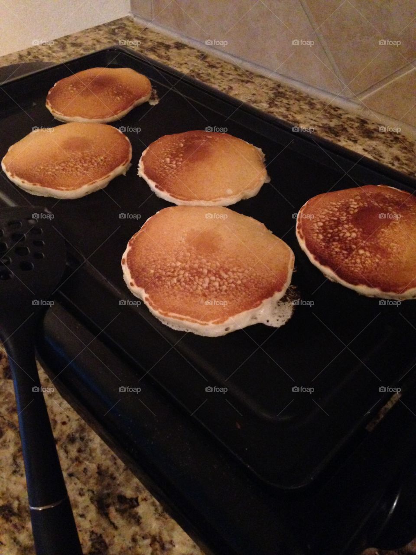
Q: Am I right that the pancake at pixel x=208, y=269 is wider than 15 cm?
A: no
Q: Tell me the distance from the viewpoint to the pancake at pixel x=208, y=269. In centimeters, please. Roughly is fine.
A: 43 cm
